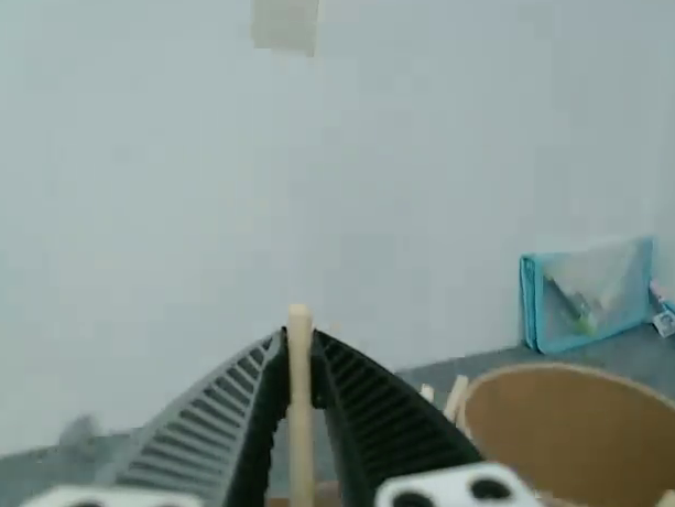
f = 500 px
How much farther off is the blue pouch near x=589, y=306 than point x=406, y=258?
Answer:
134 millimetres
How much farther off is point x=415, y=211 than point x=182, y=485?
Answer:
472 millimetres
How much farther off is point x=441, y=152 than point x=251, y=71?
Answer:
101 millimetres
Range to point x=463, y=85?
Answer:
522 millimetres
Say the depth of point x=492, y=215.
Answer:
597 millimetres
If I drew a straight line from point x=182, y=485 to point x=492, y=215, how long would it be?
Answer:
565 millimetres
